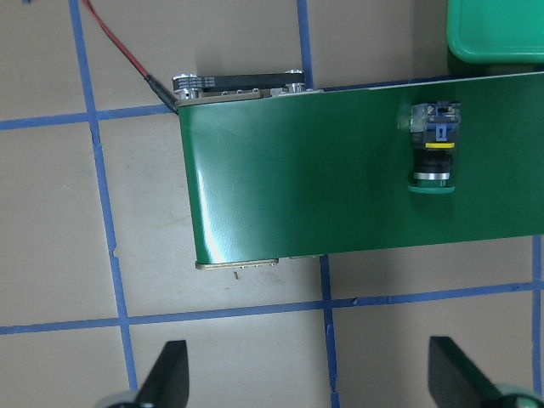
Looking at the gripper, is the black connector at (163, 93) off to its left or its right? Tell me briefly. Measured against the claw, the black connector at (163, 93) lies left.
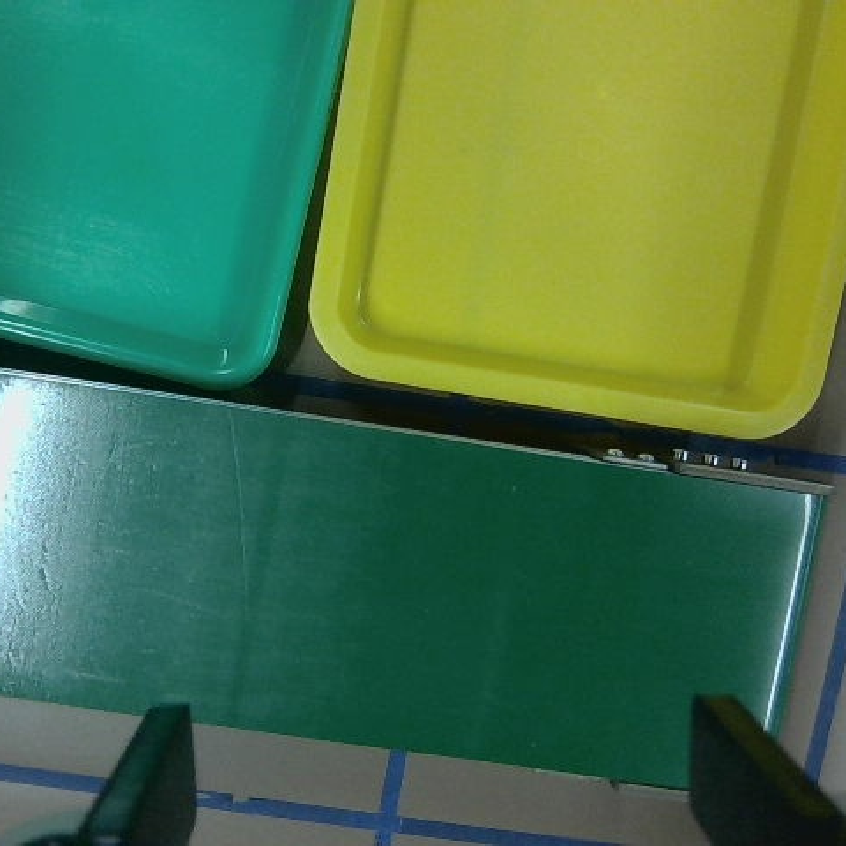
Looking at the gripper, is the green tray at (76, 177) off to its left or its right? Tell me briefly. Measured against the claw, the green tray at (76, 177) lies left.
